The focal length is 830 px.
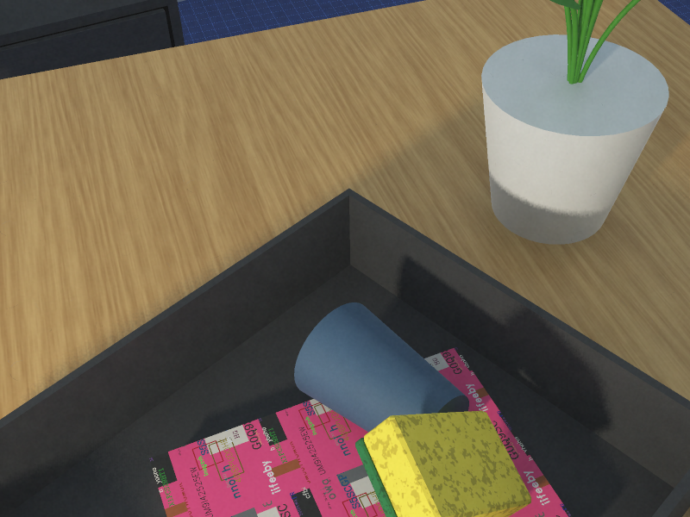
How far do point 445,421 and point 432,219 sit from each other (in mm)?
280

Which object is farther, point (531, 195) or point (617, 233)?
point (617, 233)

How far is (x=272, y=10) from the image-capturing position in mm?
2575

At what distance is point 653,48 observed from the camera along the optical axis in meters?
0.88

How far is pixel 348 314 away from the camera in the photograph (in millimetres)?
520

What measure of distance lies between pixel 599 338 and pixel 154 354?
31.5 centimetres

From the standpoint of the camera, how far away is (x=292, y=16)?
2546mm

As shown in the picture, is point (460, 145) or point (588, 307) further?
point (460, 145)

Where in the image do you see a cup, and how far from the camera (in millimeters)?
(370, 370), 493 millimeters

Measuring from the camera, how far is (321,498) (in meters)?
0.49

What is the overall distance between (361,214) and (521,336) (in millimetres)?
147

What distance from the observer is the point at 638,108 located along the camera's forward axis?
23.34 inches

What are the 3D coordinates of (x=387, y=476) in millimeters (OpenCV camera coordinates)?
(21, 109, 412)

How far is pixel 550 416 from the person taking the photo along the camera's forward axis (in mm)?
551

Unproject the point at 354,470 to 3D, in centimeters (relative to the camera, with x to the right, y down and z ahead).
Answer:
(0.5, 12.8, 50.1)

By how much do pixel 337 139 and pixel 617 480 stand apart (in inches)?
15.87

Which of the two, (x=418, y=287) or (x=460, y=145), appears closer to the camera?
(x=418, y=287)

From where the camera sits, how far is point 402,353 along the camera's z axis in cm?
50.2
